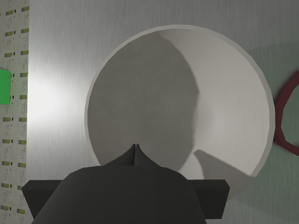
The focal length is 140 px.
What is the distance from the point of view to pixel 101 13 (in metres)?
0.167

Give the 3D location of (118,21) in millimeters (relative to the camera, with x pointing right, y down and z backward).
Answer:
(-36, -105, -161)

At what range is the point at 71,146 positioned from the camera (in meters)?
0.172

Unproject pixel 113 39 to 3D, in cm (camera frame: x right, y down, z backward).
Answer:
(-4.1, -8.5, -16.2)

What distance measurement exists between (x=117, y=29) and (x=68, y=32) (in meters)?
0.069

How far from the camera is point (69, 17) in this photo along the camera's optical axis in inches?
6.99

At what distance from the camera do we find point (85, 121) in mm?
116

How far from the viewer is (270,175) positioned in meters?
0.122

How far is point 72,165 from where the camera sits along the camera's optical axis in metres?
0.171

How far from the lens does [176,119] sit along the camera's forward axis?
13.8 cm

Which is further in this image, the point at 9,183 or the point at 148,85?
the point at 9,183

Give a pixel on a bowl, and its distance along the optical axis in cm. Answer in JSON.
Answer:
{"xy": [183, 105], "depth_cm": 13.7}

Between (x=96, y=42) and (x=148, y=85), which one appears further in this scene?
(x=96, y=42)

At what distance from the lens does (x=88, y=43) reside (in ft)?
0.557

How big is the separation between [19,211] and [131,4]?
1767 millimetres

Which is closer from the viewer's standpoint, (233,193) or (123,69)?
(233,193)

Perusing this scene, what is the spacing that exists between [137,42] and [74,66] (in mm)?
106

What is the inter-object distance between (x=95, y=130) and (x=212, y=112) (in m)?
0.106
